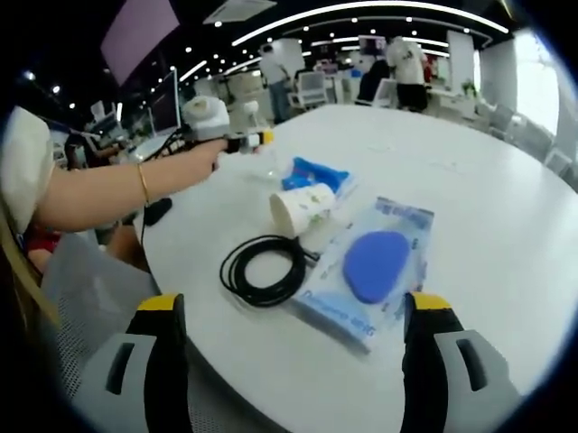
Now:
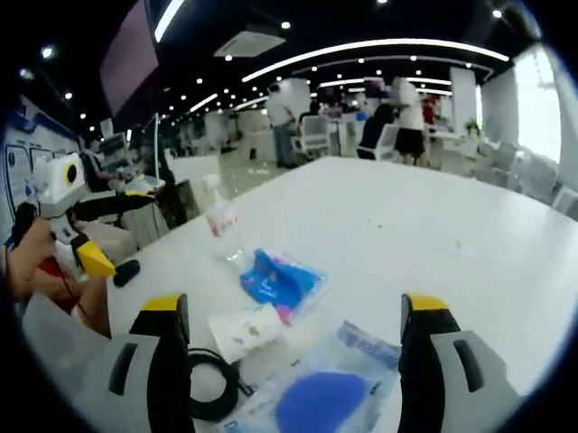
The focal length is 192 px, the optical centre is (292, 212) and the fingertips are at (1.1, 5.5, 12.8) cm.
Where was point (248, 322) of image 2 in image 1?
[309, 192]
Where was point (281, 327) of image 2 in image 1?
[333, 198]
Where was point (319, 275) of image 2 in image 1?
[349, 172]
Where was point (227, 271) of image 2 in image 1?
[266, 184]
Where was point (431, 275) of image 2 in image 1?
[434, 180]
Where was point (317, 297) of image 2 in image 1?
[350, 188]
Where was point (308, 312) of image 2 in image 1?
[346, 198]
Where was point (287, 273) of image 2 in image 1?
[324, 170]
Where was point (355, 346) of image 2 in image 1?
[391, 213]
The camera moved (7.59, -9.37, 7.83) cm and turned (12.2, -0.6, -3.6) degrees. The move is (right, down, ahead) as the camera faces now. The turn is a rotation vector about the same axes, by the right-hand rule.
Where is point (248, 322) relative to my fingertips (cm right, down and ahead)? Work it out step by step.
Same point in image 1: (309, 192)
Lens distortion: too large to triangulate
Estimated depth ≈ 18.8 cm
Right of the camera ≈ -5.0 cm
Down from the camera ≈ 12.5 cm
Offset = (right, down, depth) - fingertips = (-5.0, 12.5, 18.8) - (1.1, 5.5, 12.8) = (-6.1, 7.0, 6.0) cm
Would closing now pinch that exact spot? no
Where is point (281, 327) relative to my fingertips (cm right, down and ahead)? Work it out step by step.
Same point in image 1: (333, 198)
Lens distortion: too large to triangulate
Estimated depth ≈ 19.8 cm
Right of the camera ≈ -1.4 cm
Down from the camera ≈ 13.6 cm
Offset = (right, down, depth) - fingertips = (-1.4, 13.6, 19.8) - (1.1, 5.5, 12.8) = (-2.5, 8.1, 7.0) cm
Would closing now pinch that exact spot? no
